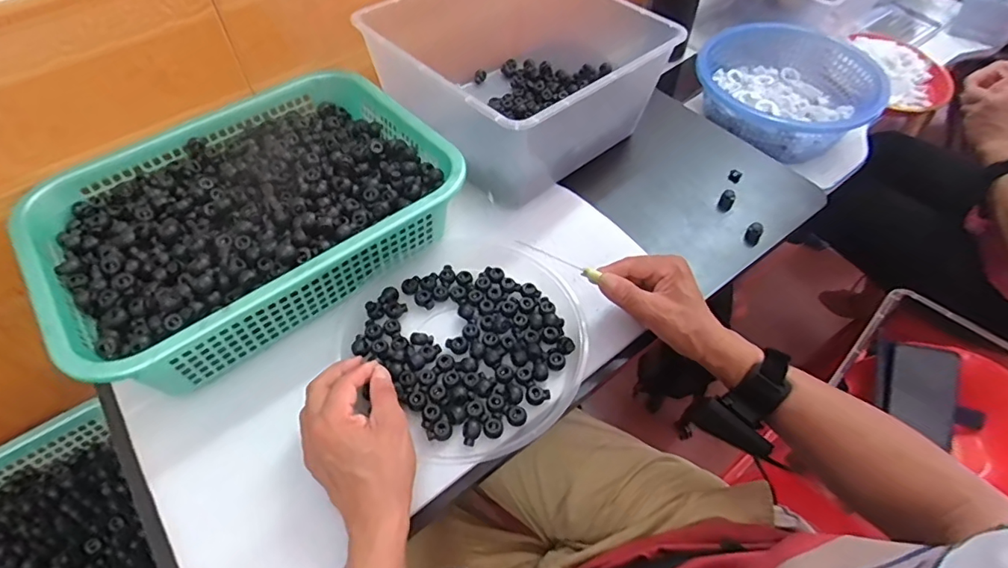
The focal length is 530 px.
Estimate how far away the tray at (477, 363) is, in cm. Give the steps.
Opposite edges: (404, 404), (566, 285)
Real size ≈ 19.6 cm
Size in the image = √((566 − 404)² + (404 − 285)²) = 201 px
Depth = focal length × real size ÷ size in the image = 530 × 19.6 ÷ 201 = 51.7 cm
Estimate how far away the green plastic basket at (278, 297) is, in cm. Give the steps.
Opposite edges: (37, 320), (459, 151)
Real size ≈ 47.8 cm
Size in the image = √((459 − 37)² + (320 − 151)²) = 455 px
Depth = focal length × real size ÷ size in the image = 530 × 47.8 ÷ 455 = 55.7 cm
